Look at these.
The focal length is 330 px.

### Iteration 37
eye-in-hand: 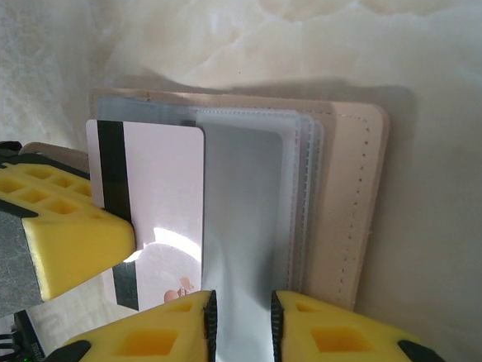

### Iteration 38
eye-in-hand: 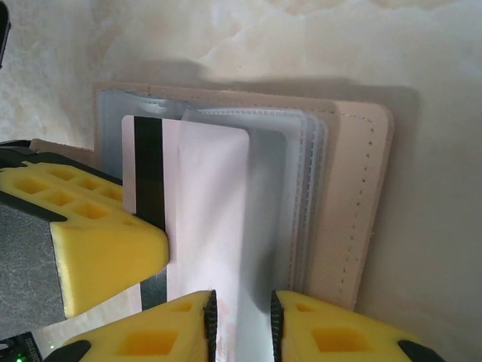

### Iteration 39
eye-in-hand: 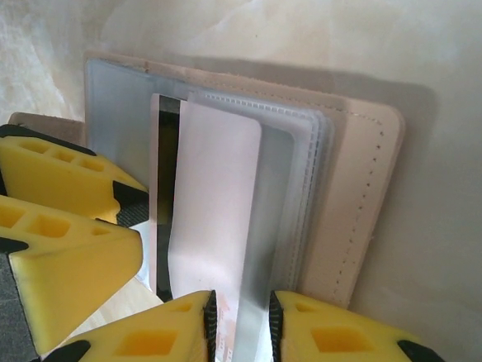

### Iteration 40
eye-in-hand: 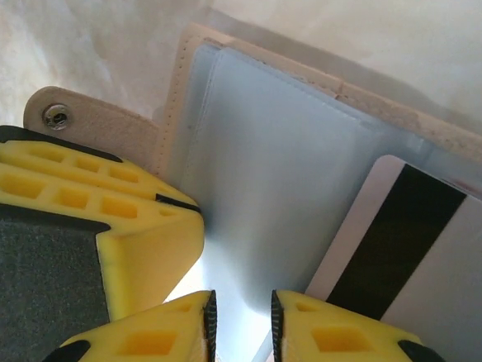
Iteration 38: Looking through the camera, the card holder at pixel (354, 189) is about 3 in away.
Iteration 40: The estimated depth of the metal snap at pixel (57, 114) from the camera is 5 in.
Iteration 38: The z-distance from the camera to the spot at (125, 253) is 4 in.
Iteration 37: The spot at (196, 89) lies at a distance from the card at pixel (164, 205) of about 2 in.
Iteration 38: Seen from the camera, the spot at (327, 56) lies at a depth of 3 in.
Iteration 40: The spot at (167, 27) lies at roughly 5 in from the camera.
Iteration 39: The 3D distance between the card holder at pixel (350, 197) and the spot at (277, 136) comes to 1 in.
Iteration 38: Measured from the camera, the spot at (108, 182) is 6 in away.
